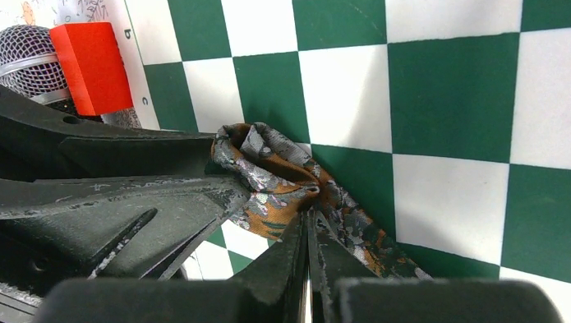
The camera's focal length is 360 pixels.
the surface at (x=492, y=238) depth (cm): 11.2
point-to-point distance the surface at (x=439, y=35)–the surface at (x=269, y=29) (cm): 6.7
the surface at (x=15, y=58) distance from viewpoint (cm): 21.2
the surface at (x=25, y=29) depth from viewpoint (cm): 21.8
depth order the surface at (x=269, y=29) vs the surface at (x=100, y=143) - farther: surface at (x=100, y=143)
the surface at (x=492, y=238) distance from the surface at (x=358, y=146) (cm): 5.6
